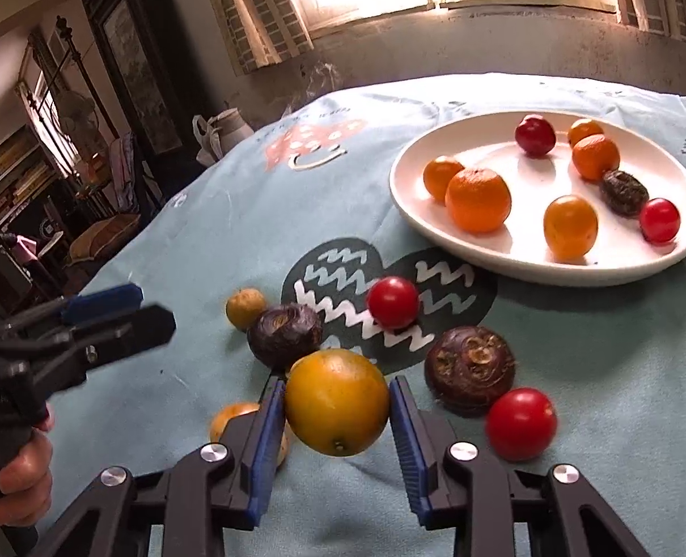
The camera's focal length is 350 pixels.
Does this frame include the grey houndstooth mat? No
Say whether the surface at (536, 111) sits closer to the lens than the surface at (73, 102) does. Yes
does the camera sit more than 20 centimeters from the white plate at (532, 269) No
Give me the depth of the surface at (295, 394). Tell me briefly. 11.1 centimeters, roughly.
